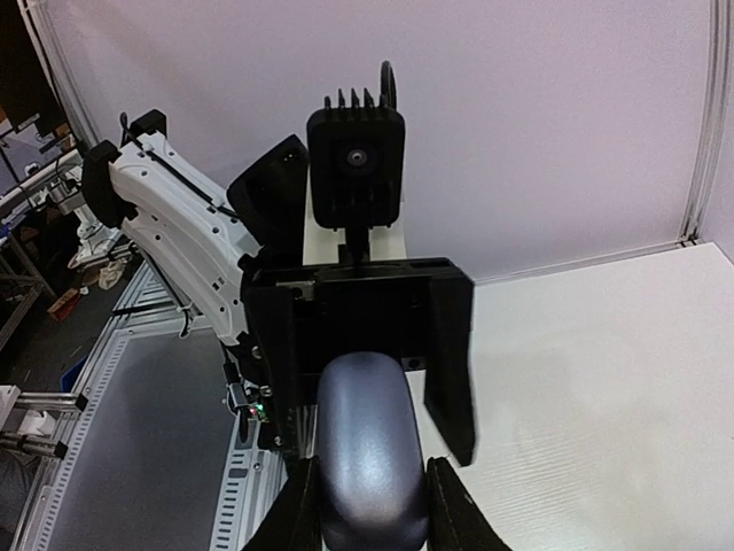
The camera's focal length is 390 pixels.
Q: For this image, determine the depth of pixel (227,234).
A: 31.3 centimeters
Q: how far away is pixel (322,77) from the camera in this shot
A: 48.0 centimeters
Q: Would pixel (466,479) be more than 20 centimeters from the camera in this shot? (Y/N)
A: Y
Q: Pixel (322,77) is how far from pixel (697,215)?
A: 72.8 centimeters
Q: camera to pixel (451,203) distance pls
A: 60.5 centimeters
